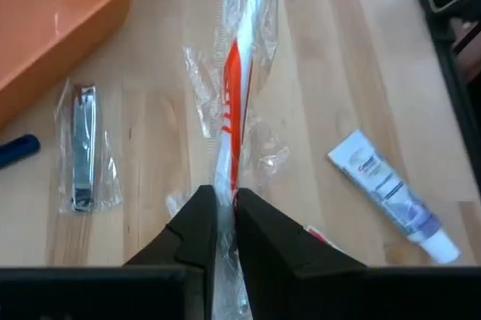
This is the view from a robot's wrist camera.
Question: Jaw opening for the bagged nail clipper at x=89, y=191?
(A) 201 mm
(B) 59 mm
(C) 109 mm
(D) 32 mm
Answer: (D) 32 mm

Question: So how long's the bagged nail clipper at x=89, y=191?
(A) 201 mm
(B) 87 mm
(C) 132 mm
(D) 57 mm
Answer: (B) 87 mm

